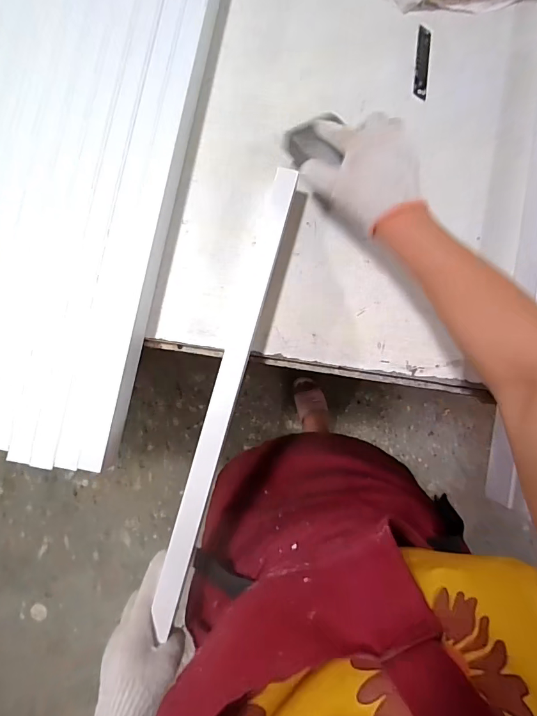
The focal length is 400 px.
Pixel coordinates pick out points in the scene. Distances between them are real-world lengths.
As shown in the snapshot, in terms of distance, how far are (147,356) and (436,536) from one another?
106.8cm

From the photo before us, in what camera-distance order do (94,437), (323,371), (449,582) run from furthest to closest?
(323,371), (94,437), (449,582)

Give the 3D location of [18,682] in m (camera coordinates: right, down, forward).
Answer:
(-0.814, 1.055, 1.289)

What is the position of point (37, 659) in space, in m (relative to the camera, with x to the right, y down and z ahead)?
(-0.752, 0.981, 1.289)

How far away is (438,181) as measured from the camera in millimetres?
520

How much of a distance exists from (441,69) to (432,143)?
0.335ft

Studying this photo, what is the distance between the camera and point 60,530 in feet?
4.204

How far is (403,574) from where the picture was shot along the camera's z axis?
8.73 inches

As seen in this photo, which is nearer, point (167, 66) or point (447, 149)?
point (167, 66)

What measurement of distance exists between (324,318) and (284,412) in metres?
0.860

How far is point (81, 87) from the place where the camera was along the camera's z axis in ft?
1.479

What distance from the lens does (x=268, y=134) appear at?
1.677 feet

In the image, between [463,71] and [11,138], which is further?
[463,71]

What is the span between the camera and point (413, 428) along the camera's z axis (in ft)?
4.360

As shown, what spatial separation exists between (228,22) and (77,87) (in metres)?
0.223

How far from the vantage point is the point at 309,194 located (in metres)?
0.505

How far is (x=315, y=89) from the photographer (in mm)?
514

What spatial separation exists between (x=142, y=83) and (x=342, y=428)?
108.8cm

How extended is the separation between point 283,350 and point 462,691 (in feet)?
1.191

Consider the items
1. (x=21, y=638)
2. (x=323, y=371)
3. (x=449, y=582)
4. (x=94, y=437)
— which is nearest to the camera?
(x=449, y=582)

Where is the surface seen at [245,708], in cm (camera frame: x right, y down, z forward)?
(-1.4, 20.6, 23.3)

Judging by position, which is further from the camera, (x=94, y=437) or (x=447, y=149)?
(x=447, y=149)

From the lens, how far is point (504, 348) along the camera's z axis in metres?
0.323
